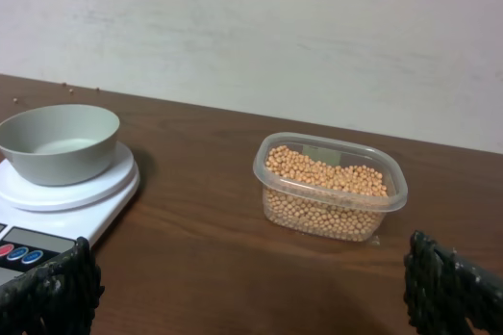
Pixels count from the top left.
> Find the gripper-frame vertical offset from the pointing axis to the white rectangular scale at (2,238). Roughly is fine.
down 11 centimetres
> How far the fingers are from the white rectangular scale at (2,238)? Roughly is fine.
roughly 29 centimetres
